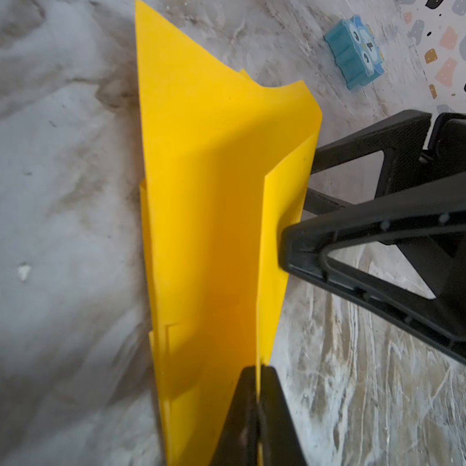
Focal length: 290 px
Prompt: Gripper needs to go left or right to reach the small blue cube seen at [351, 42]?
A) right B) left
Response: A)

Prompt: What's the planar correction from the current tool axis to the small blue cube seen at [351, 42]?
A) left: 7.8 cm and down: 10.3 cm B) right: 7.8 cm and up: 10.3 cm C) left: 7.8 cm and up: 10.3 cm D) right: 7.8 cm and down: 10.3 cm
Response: B)

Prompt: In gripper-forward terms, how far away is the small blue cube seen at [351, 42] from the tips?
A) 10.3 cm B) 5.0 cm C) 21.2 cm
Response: C)

